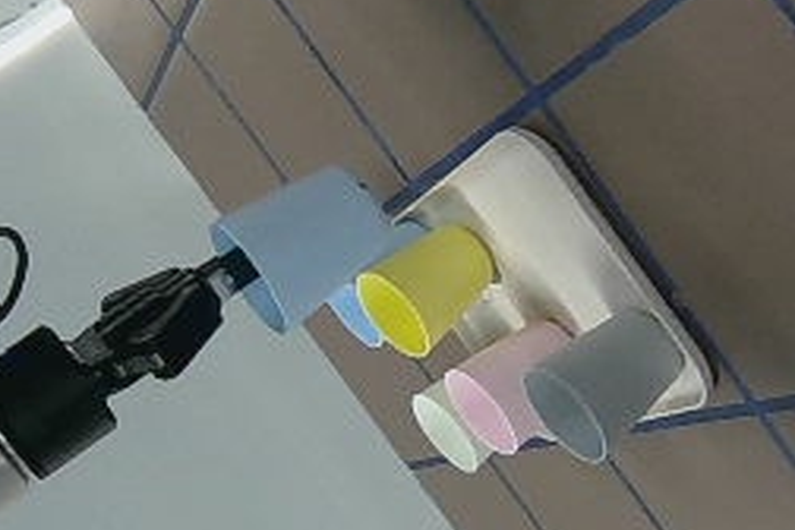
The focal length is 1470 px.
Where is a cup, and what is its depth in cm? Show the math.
Pixel: (591, 389)
Edge pixels: (549, 432), (659, 323)
Span in the image = sqrt((659 - 549)^2 + (432 - 323)^2) = 155 px
Actual span: about 10.4 cm
Depth = focal length * actual span / span in the image = 1470 * 10.4 / 155 = 98.6 cm
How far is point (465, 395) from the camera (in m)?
1.079
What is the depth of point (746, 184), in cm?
78.4
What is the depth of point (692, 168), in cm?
81.7
